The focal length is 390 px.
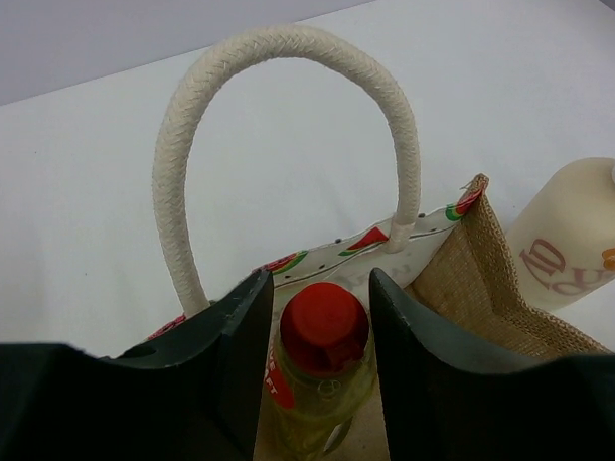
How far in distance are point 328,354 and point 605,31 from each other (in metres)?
0.629

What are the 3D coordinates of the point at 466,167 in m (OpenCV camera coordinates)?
(0.165, -0.065, 0.402)

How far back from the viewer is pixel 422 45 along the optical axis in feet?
1.642

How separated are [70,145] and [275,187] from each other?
0.232 meters

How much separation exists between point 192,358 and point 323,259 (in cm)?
13.3

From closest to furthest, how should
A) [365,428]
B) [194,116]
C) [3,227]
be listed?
1. [194,116]
2. [365,428]
3. [3,227]

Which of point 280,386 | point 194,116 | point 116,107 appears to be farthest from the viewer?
point 116,107

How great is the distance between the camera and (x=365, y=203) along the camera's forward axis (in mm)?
382

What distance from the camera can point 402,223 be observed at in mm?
193

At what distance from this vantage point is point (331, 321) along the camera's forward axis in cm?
12.1

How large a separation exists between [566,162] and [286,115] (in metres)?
0.304

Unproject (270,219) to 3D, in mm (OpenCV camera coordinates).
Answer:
(-35, -10, 375)

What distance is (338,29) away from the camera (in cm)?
52.0

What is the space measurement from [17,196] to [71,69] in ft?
0.550

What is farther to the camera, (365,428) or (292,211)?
(292,211)

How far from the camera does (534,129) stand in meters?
0.426

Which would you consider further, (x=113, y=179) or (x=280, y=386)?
(x=113, y=179)

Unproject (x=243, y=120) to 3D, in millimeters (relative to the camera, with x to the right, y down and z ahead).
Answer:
(-72, -123, 440)

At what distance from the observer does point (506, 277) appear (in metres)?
0.183

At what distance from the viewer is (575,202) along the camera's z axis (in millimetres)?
239

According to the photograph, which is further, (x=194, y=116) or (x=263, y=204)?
(x=263, y=204)

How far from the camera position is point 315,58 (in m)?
0.122

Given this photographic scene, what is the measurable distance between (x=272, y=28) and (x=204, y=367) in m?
0.092
